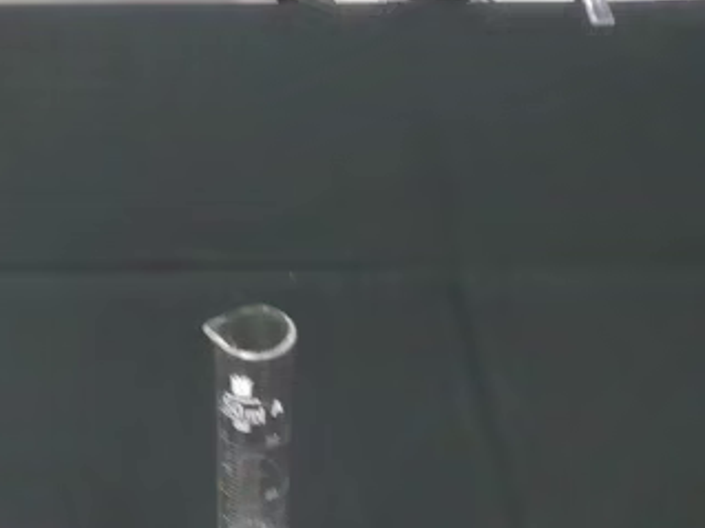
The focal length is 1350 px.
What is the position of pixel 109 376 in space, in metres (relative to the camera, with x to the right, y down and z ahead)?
(-0.129, 0.060, 0.708)

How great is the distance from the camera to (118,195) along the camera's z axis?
32.99 inches

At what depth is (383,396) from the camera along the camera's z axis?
70.8cm

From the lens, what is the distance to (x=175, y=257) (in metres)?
0.793

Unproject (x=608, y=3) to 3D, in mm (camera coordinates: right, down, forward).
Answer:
(198, -203, 1070)

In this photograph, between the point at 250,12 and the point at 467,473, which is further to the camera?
the point at 250,12

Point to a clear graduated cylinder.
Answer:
[250,522]

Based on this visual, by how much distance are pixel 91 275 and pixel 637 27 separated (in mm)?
490

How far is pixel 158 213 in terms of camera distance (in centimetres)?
82.5

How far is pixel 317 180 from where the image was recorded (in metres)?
0.864

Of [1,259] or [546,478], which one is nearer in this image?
[546,478]

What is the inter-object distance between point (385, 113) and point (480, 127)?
65 millimetres

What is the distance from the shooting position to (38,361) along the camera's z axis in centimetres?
71.4

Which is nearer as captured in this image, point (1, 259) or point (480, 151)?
point (1, 259)

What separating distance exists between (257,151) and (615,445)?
0.322 meters

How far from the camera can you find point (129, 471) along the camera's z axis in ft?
2.151

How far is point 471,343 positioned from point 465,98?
261 mm

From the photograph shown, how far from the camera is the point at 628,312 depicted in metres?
0.774
